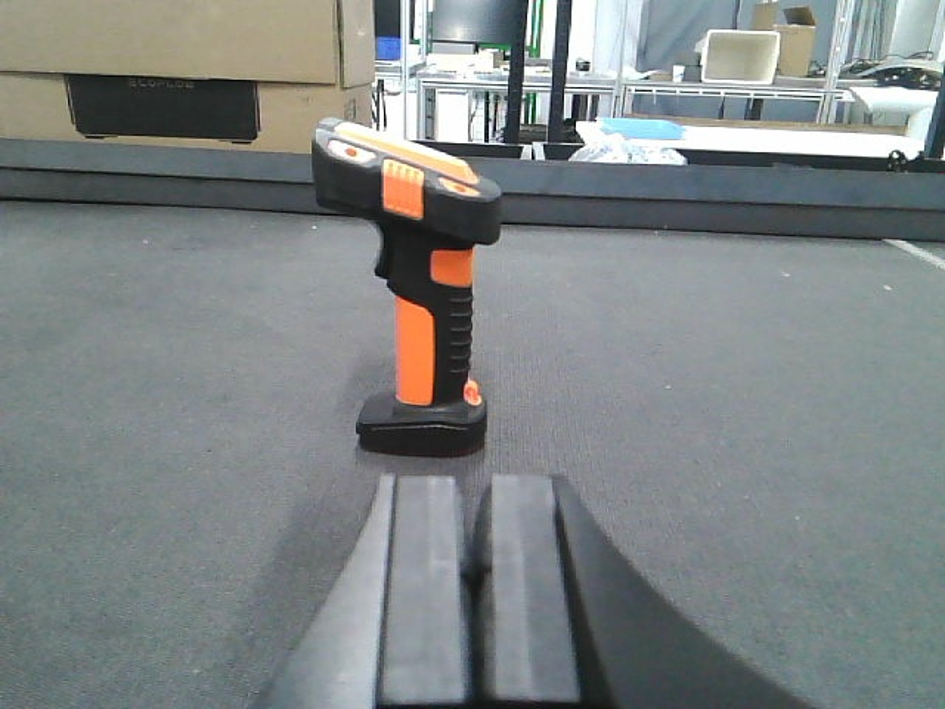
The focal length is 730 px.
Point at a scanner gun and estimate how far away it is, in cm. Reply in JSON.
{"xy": [420, 297], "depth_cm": 40.6}
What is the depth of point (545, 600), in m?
0.086
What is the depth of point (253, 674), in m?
0.283
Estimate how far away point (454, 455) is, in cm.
43.2
